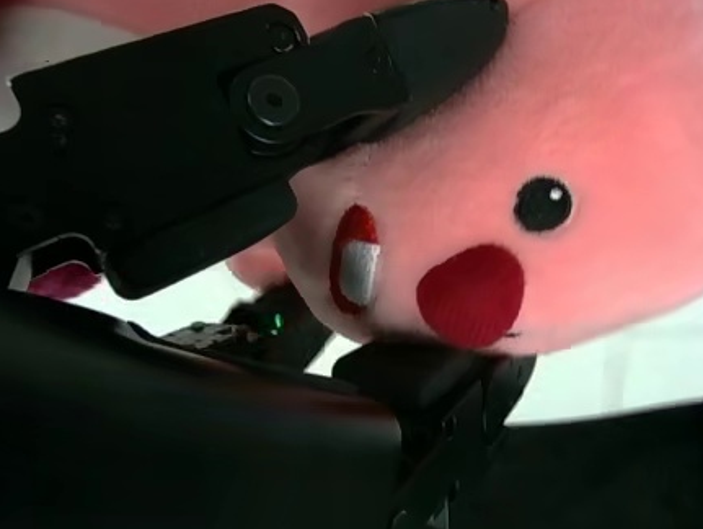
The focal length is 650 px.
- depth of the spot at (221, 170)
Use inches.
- 3 in
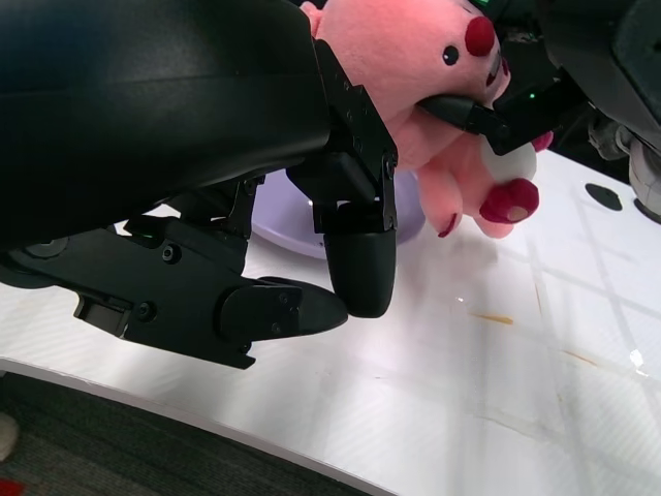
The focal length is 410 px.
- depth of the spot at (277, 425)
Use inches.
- 9 in
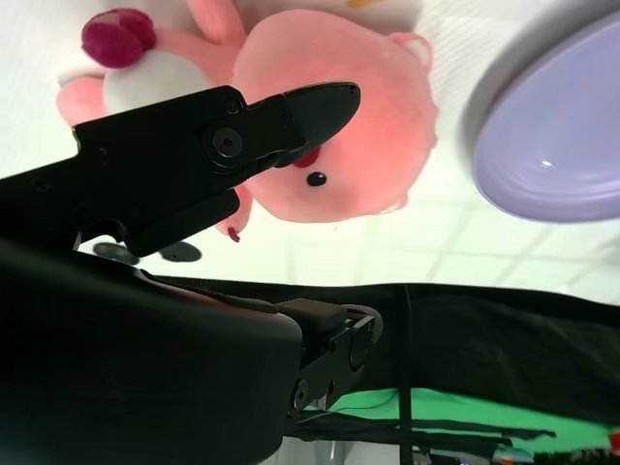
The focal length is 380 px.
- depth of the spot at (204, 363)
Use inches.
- 3 in
